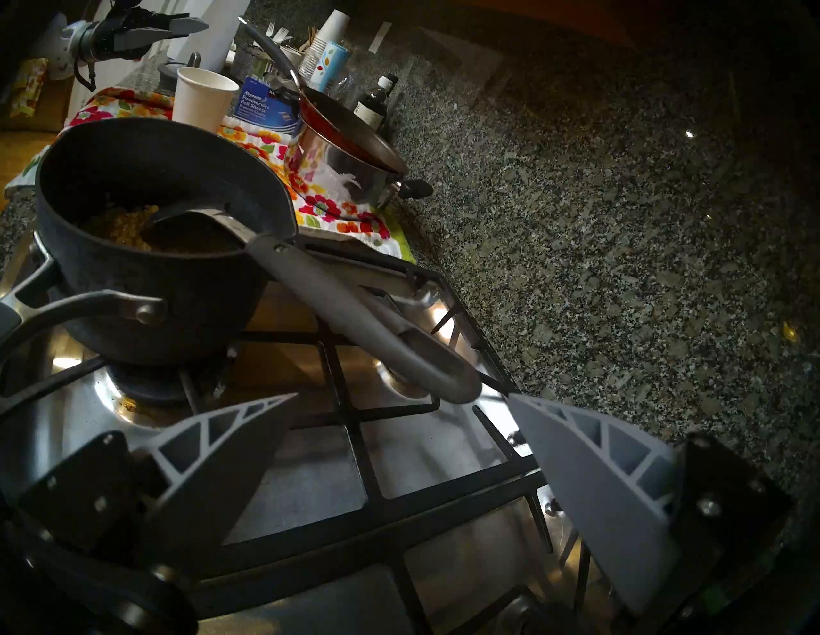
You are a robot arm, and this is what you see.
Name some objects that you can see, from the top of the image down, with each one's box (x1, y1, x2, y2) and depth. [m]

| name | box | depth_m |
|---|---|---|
| white cup stack | [298, 10, 350, 80] | 0.846 |
| white paper cup | [316, 10, 350, 44] | 0.846 |
| red frying pan | [238, 16, 409, 174] | 0.509 |
| white paper cup | [172, 67, 240, 133] | 0.332 |
| dark glass bottle | [353, 76, 394, 130] | 0.676 |
| blue cardboard box | [234, 76, 298, 130] | 0.529 |
| floral cloth towel | [4, 87, 415, 262] | 0.460 |
| stainless steel pot | [284, 123, 433, 216] | 0.446 |
| stainless steel gas stove | [0, 242, 615, 635] | 0.197 |

